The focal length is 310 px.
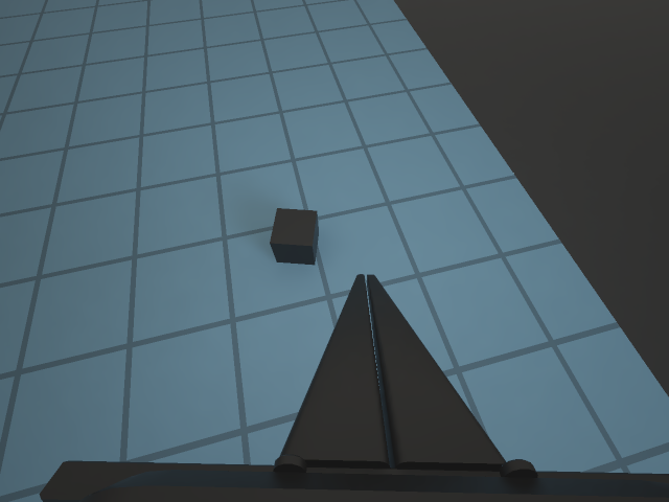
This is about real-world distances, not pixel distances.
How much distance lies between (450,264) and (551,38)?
243.0 cm

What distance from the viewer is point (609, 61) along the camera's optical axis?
5.749 feet

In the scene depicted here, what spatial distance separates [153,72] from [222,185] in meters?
0.159

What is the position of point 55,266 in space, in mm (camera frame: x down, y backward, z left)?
(9, -194, 172)

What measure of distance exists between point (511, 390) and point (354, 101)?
237 mm

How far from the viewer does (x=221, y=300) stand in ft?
0.599

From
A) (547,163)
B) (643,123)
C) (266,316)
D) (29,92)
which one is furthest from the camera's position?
(643,123)

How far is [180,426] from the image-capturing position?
0.152 meters

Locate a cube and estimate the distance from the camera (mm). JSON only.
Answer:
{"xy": [295, 236], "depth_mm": 175}

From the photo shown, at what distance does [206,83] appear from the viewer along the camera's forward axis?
28.0 centimetres

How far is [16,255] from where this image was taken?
0.647 ft

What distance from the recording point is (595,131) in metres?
1.486

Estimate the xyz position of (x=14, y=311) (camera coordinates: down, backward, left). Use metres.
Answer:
(0.035, -0.180, 0.184)

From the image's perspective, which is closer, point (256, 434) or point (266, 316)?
point (256, 434)

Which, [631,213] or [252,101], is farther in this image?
[631,213]

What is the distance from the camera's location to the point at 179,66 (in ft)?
0.957

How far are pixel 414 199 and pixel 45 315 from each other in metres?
0.235

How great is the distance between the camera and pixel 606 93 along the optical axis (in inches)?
63.69
